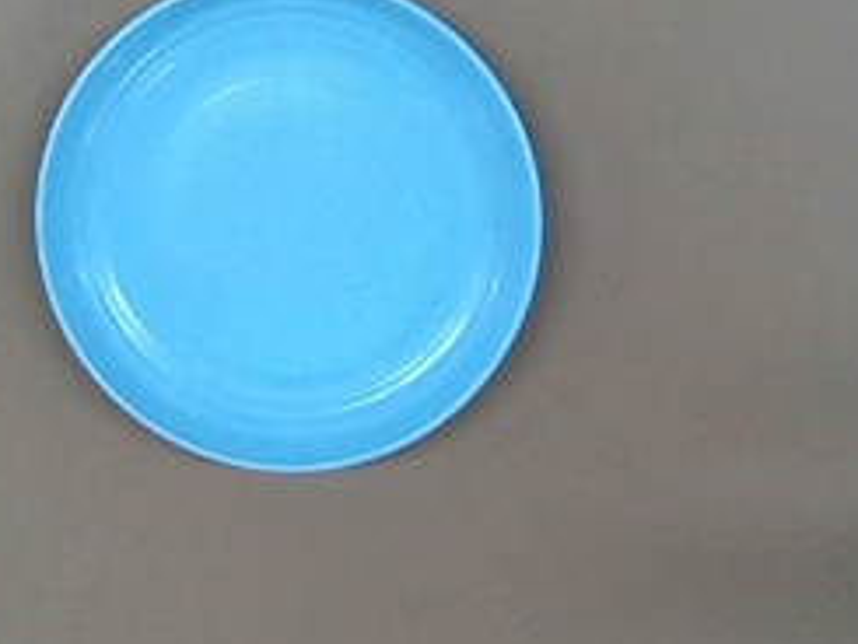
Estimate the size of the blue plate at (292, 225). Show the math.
True size ≈ 20.0 cm
Edge pixels: (111, 42), (467, 399)
Apparent size = sqrt((467 - 111)^2 + (399 - 42)^2) = 504 px
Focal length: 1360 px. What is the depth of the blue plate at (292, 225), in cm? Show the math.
Distance = focal length * true size / apparent size = 1360 * 20.0 / 504 = 54.0 cm
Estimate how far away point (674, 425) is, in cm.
56.8
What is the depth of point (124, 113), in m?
0.540
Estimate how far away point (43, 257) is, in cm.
54.5
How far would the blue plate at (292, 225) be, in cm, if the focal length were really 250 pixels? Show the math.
Distance = focal length * true size / apparent size = 250 * 20.0 / 504 = 9.9 cm
